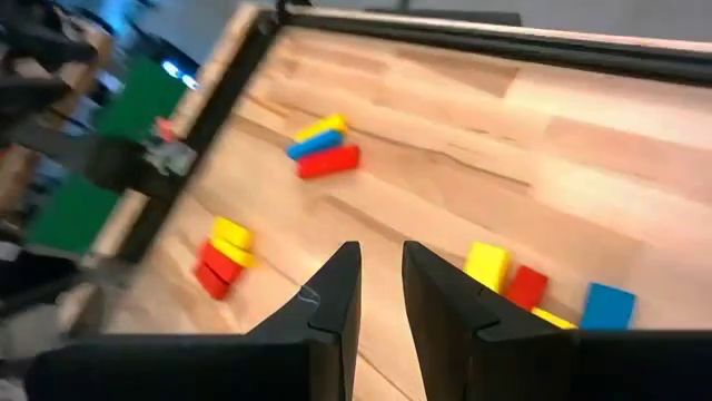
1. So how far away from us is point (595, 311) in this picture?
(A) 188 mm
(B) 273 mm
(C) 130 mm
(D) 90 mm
B
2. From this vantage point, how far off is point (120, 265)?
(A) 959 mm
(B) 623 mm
B
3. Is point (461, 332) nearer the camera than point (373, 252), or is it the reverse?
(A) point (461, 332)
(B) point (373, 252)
A
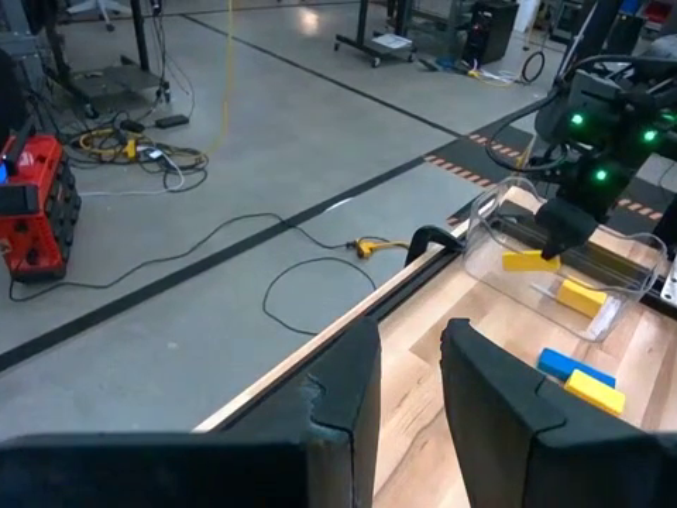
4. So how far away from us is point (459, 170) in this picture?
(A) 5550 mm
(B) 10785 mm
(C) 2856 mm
C
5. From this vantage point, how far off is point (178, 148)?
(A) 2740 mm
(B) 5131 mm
A
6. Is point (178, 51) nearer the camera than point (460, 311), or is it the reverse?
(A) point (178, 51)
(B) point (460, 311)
B
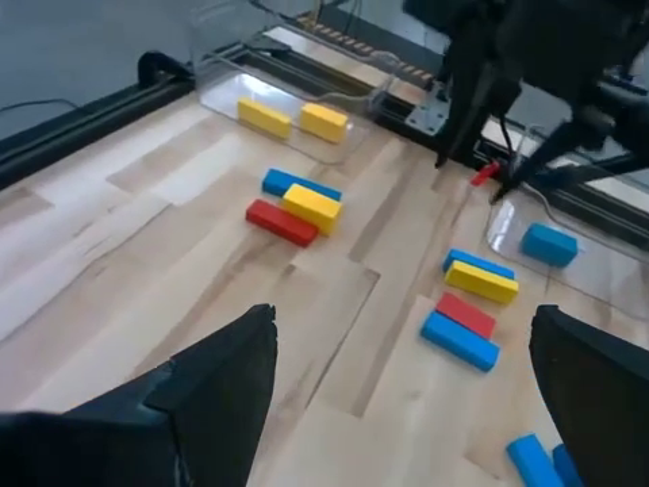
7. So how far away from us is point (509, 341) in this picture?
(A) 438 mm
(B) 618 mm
A
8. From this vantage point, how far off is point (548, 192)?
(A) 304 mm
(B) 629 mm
B
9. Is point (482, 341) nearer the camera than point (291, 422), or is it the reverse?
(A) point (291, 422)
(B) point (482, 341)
A
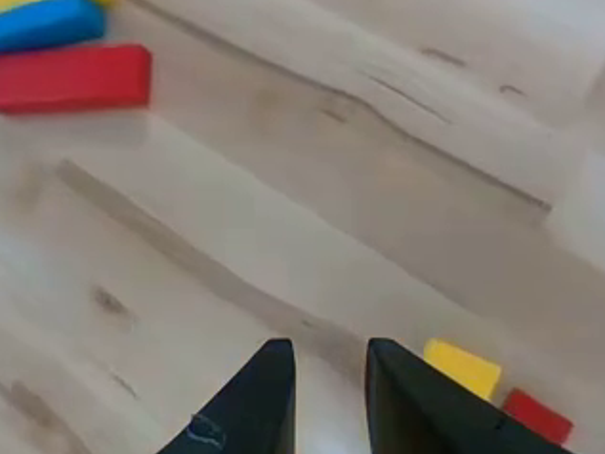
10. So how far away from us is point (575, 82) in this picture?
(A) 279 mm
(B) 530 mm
A
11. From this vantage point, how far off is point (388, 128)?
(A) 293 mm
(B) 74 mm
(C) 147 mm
A
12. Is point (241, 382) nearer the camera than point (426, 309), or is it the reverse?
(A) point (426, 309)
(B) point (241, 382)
B
